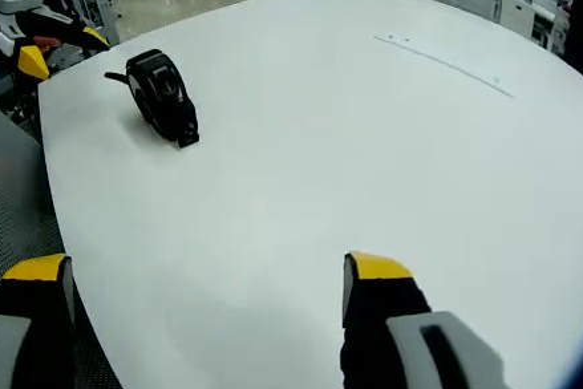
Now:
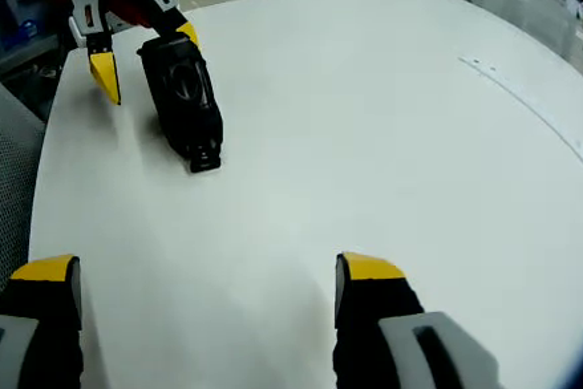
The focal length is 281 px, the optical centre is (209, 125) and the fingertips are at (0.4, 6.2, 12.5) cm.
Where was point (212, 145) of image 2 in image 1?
[191, 126]
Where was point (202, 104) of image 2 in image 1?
[179, 98]
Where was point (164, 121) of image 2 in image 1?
[152, 115]
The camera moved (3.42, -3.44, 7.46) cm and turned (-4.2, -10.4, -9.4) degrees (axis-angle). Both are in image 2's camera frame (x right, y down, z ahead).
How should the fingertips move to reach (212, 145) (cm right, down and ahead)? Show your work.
In image 1: (191, 126)
Lens distortion: small
Without the rotation = (191, 126) rotated by (4.2, 10.4, 9.4) degrees = (244, 107)
Parallax in y = 107 - 145 = -38 px
Pixels from centre = 107 - 125 = -18 px
Depth = (focal length * move down - pixels from centre * move ahead) / parallax = (281 * (-3.44) - (-18) * 7.46) / (-38) = (-966.64 - (-134.28)) / (-38) = -832.36 / (-38) = 21.9 cm
Right of the camera = (x - centre x) * depth / focal length = (212 - 209) * 21.9 / 281 = 0.2 cm
Down from the camera = (y - centre y) * depth / focal length = (145 - 125) * 21.9 / 281 = 1.6 cm
Offset = (right, down, depth) - fingertips = (0.2, 1.6, 21.9) - (0.4, 6.2, 12.5) = (-0.2, -4.6, 9.4) cm
Would the fingertips close on that exact spot? no
